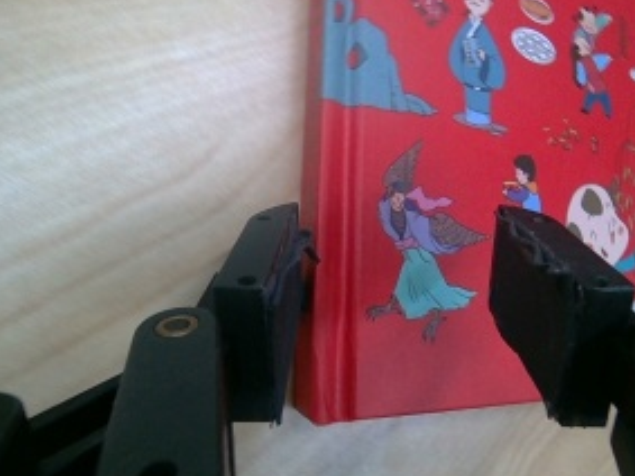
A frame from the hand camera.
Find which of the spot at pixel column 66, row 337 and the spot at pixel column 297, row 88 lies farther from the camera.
The spot at pixel column 297, row 88.
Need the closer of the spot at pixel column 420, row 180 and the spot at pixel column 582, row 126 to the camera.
The spot at pixel column 420, row 180.
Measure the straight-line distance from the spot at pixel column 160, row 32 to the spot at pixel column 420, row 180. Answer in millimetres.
65 millimetres.
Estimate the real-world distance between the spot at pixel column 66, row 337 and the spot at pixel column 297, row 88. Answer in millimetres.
74 millimetres.
